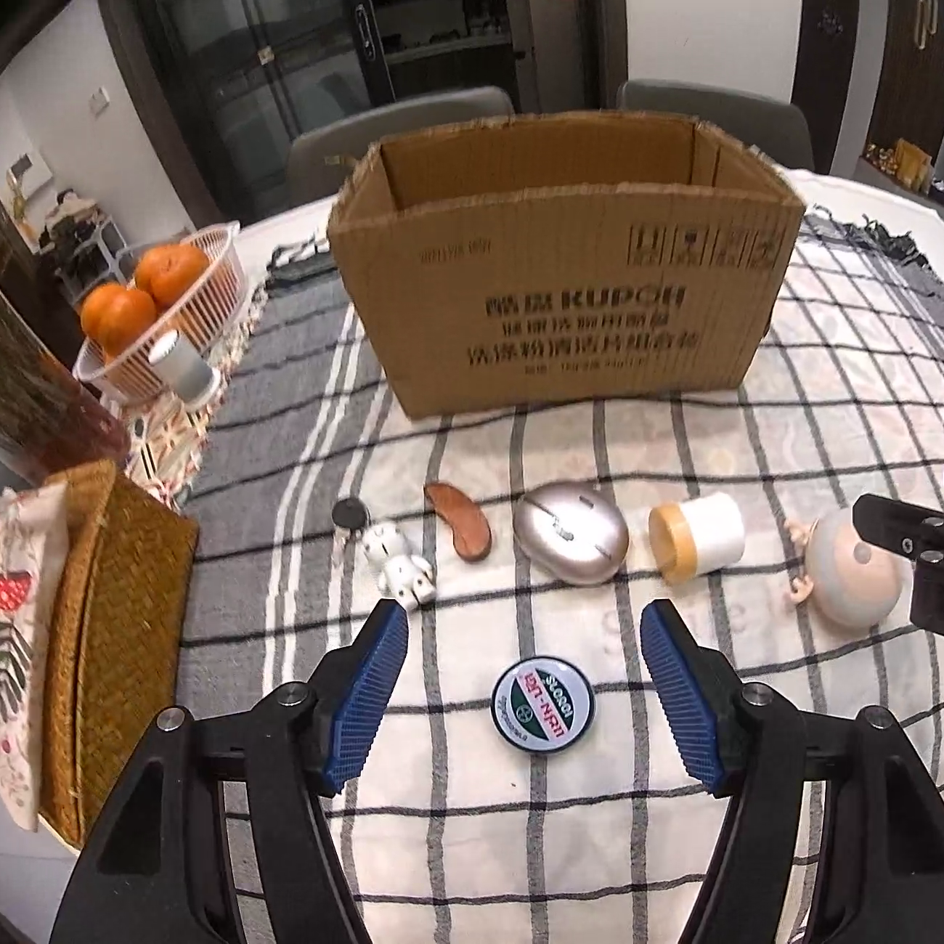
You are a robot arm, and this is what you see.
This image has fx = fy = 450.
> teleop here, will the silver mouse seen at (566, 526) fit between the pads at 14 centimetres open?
Yes.
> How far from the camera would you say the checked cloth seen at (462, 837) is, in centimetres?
17.6
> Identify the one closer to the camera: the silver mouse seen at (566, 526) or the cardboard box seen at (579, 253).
cardboard box
